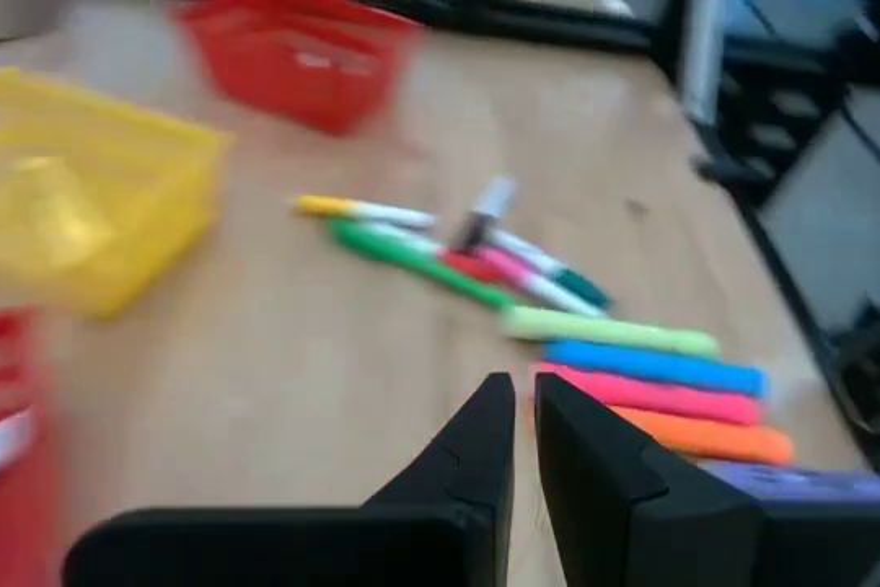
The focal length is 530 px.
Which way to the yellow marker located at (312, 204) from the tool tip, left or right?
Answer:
left
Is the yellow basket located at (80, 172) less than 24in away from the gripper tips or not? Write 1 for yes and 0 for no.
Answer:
1
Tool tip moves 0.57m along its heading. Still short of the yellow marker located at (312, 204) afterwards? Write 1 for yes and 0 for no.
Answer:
0
